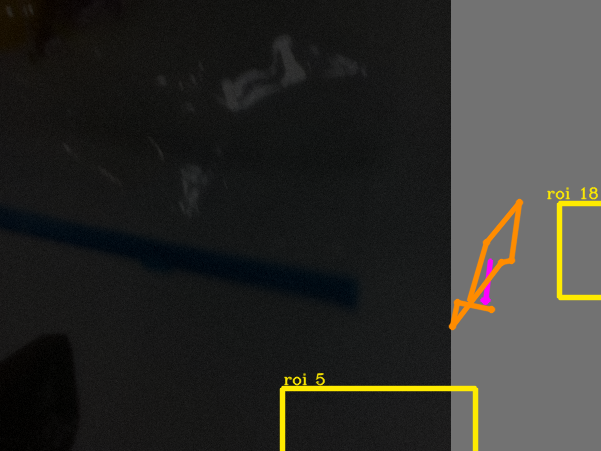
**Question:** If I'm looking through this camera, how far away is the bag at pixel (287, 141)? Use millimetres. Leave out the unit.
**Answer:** 233

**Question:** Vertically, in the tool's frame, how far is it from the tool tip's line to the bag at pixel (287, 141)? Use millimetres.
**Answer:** up: 18

